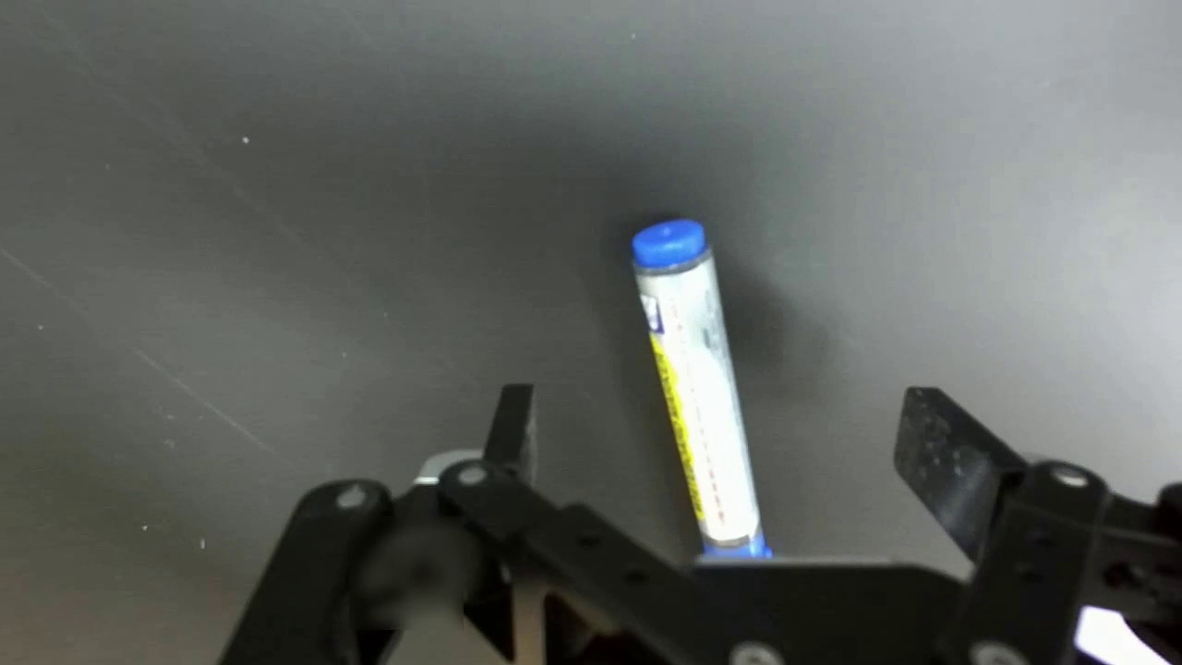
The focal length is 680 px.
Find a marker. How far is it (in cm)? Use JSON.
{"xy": [670, 250], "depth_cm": 15.7}
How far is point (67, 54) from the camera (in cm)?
15.5
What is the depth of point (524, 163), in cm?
16.5
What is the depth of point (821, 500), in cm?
20.9
